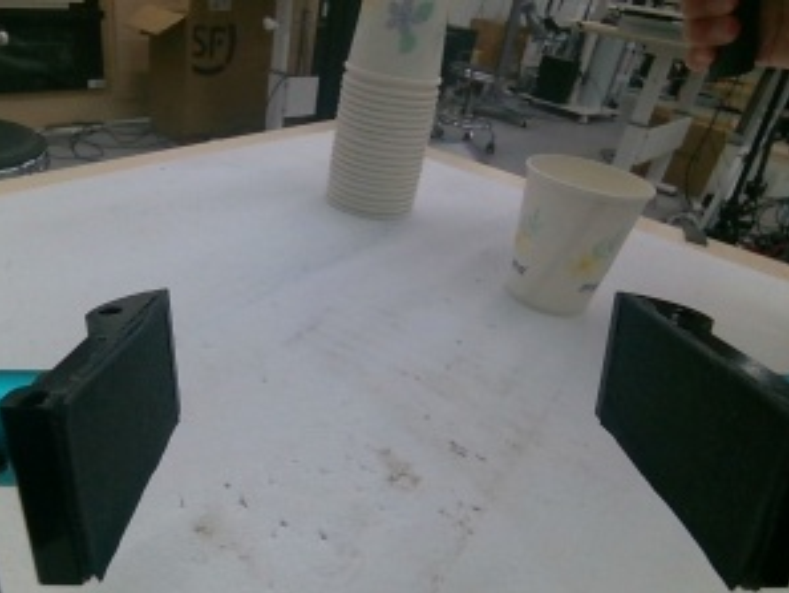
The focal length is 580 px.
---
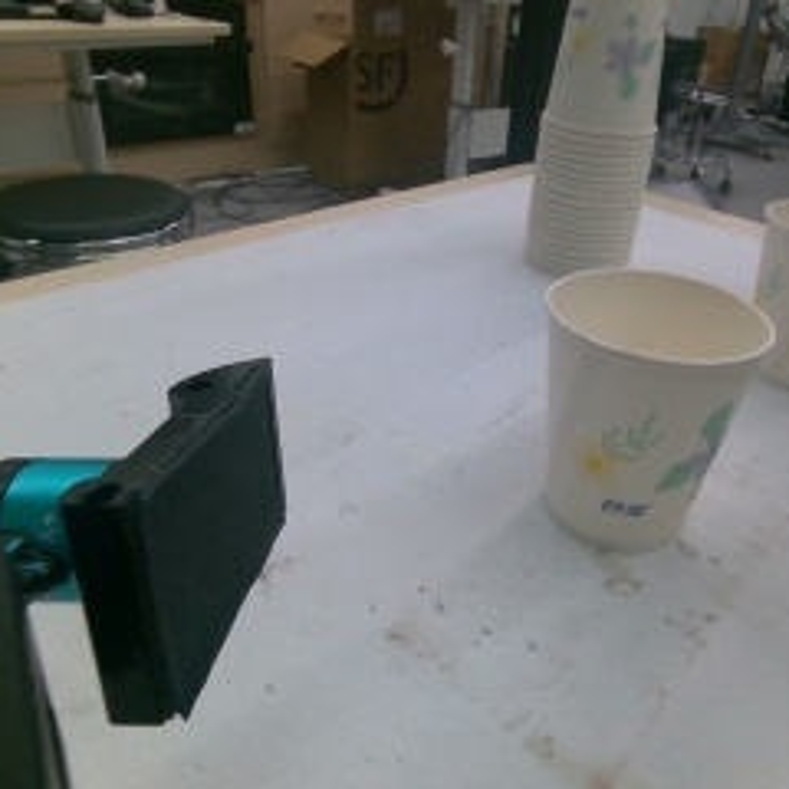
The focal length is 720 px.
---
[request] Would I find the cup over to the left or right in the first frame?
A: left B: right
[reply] B
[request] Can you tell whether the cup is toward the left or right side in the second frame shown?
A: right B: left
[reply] A
